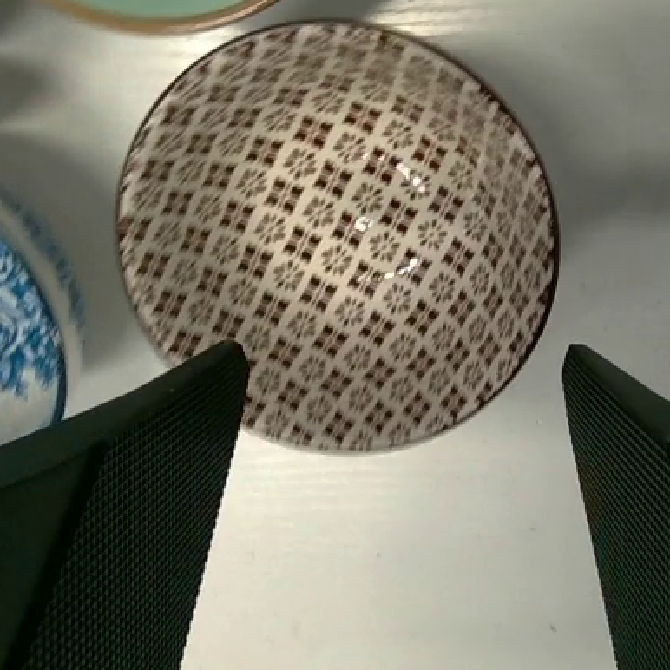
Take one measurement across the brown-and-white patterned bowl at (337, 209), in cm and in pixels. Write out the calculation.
Actual size ≈ 11.5 cm
Edges: (170, 86), (509, 379)
Apparent size = √((509 - 170)² + (379 - 86)²) = 448 px
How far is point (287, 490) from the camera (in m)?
0.274
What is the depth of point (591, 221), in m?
0.228
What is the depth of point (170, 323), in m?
0.193
